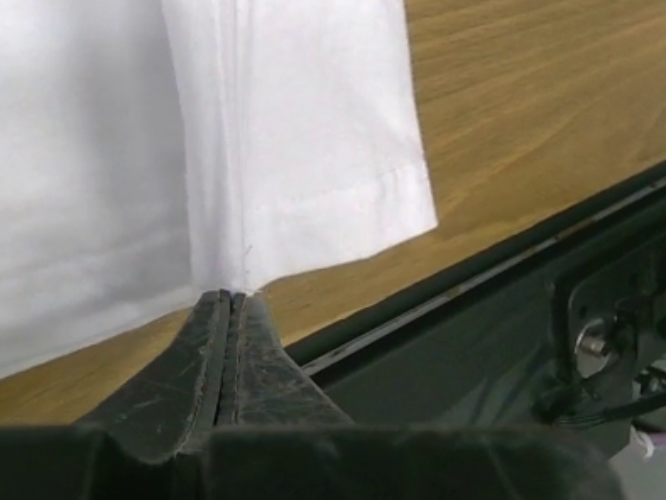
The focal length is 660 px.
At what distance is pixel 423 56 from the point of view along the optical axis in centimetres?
23.0

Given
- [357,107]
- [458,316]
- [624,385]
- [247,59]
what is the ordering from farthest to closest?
[624,385] → [458,316] → [357,107] → [247,59]

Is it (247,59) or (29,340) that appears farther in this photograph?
(247,59)

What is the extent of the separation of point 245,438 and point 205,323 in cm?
8.9

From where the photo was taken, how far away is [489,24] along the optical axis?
0.247 m

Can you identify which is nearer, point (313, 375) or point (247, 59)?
point (247, 59)

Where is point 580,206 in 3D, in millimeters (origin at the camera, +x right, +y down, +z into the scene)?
(113, -20, 316)

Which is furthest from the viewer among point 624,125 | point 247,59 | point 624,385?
point 624,385

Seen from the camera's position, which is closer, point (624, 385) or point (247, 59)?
point (247, 59)

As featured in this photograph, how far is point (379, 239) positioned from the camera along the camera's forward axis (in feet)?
0.768

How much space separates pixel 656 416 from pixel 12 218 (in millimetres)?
364

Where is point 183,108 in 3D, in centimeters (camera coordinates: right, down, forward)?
(-3.9, -3.7, 17.0)

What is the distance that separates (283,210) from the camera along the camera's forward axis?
20.6 centimetres

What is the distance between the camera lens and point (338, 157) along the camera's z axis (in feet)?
0.707

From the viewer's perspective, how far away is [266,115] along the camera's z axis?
19.5 cm

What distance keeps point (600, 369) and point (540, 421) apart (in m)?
0.039

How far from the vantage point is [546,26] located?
26.6 centimetres

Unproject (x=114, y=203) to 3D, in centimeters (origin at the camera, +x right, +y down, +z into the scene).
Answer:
(-5.8, -1.2, 17.1)

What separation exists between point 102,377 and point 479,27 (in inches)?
6.95

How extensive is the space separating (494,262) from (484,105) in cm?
6.6

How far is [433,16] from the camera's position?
229mm

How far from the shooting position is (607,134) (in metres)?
0.307

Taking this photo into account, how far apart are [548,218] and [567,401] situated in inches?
3.53
